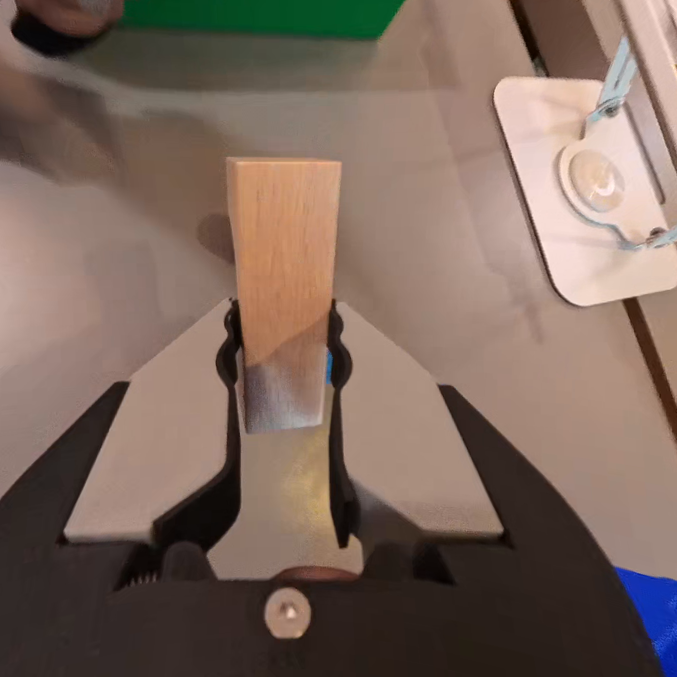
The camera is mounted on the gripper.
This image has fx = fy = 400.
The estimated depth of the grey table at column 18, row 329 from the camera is 20.2 cm.
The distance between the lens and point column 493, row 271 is 35.1 cm.
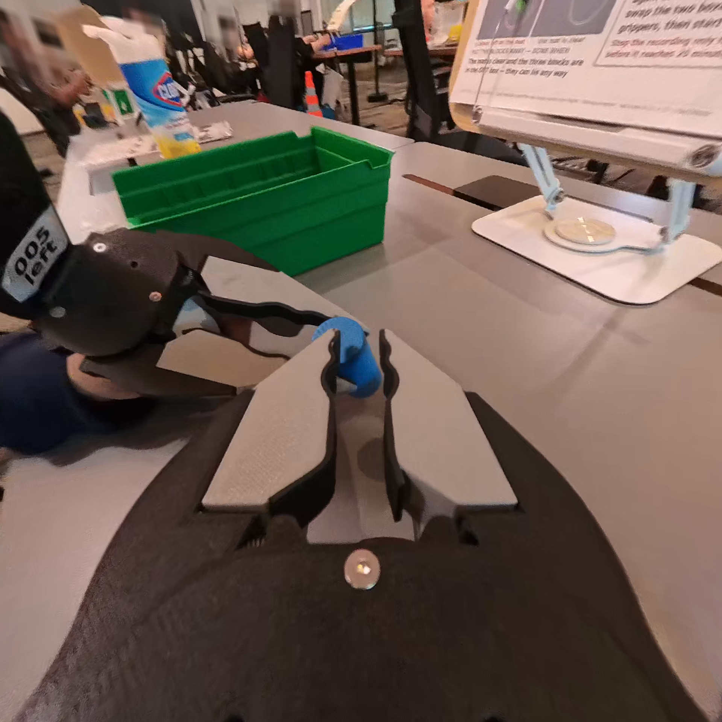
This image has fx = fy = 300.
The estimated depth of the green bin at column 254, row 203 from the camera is 28.5 cm.
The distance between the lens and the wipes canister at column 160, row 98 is 59.1 cm.
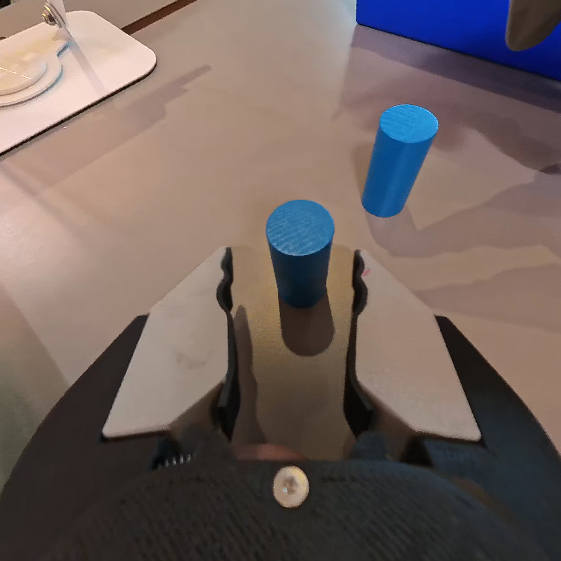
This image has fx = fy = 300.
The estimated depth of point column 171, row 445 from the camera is 6.4 cm.
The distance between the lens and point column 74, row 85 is 28.4 cm.
